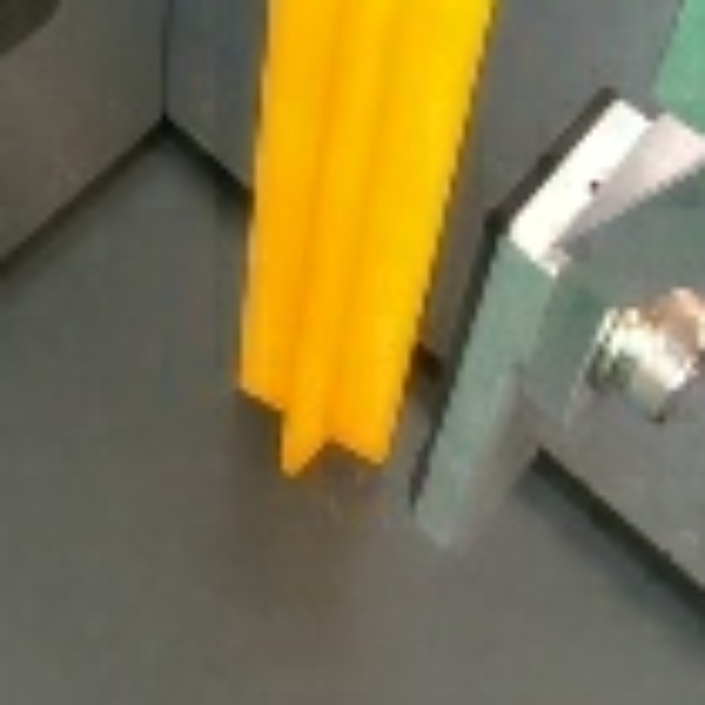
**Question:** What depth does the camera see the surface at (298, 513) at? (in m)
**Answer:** 0.340 m

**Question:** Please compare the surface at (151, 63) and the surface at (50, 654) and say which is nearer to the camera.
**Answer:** The surface at (50, 654)

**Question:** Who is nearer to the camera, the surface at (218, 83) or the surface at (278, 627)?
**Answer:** The surface at (278, 627)

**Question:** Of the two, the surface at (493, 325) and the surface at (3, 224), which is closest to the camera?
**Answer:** The surface at (493, 325)

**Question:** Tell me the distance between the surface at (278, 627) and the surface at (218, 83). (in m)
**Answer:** 0.165 m

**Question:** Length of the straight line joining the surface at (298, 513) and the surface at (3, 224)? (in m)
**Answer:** 0.130 m

